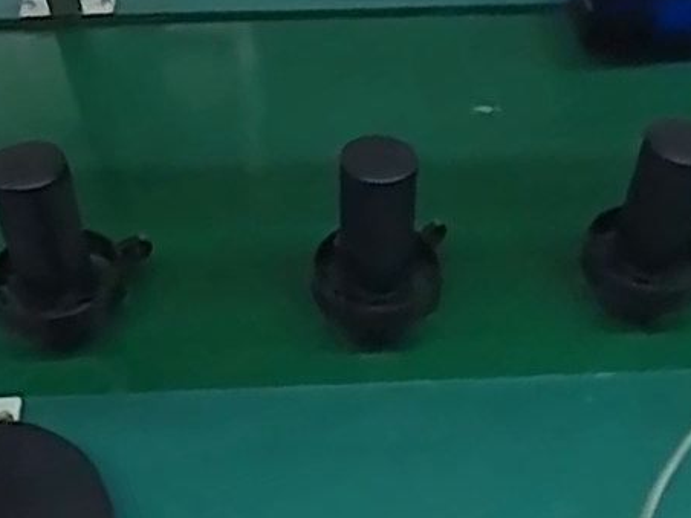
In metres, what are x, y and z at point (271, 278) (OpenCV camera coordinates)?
(-0.063, 0.017, 0.834)

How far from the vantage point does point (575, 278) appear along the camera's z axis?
0.88 meters

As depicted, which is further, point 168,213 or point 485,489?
point 168,213

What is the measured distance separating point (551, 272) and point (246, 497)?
357 mm

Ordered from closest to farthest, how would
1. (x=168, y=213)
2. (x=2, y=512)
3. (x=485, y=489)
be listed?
1. (x=2, y=512)
2. (x=485, y=489)
3. (x=168, y=213)

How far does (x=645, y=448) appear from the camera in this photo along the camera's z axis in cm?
67.8

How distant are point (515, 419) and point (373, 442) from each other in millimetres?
105

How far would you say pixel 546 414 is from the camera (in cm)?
70.7

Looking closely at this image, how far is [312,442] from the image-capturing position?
701 millimetres

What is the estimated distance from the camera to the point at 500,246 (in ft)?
2.89

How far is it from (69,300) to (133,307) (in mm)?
63

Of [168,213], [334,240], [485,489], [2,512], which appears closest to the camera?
[2,512]

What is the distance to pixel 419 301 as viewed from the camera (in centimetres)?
73.6

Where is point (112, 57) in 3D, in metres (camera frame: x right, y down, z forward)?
(-0.367, -0.318, 1.551)

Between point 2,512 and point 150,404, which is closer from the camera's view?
point 2,512

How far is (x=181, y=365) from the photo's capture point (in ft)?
2.55

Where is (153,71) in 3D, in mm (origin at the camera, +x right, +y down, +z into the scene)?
(-308, -302, 1580)

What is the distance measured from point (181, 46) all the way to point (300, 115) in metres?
0.22

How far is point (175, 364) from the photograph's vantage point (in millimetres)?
778

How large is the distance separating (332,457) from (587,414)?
18.6 centimetres

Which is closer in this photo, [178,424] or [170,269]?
[178,424]

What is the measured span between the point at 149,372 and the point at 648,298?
1.305ft

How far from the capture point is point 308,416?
71.0 centimetres
